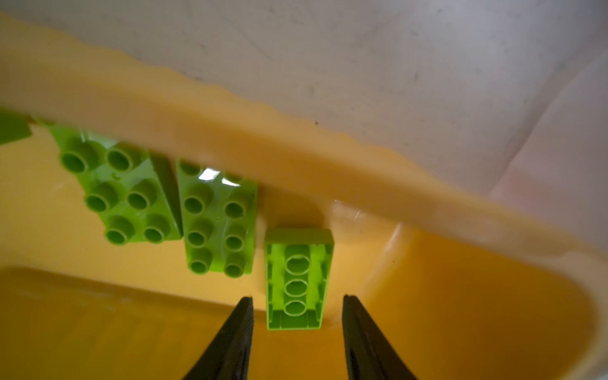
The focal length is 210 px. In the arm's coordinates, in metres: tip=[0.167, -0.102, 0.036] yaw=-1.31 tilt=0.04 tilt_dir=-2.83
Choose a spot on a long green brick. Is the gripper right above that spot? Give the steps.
Long green brick: pixel (298, 248)
Going straight down, the gripper lands at: (298, 283)
Gap right in the picture ≈ 0.000 m
Gap up in the picture ≈ 0.020 m
Picture right, in the arm's axes = (cos(yaw), sin(yaw)) = (cos(-1.31), sin(-1.31)) = (0.258, -0.966)
Picture up, in the arm's axes = (-sin(yaw), cos(yaw)) = (0.966, 0.258)
Move = gap right × picture right + gap up × picture up = 0.000 × (0.258, -0.966) + 0.020 × (0.966, 0.258) = (0.019, 0.005) m
New position = tip + move = (0.167, -0.102) + (0.019, 0.005) = (0.186, -0.097) m
Length of the move = √(0.019² + 0.005²) = 0.01965 m
Lined up (within 0.02 m)? 0.01965 < 0.02, so yes
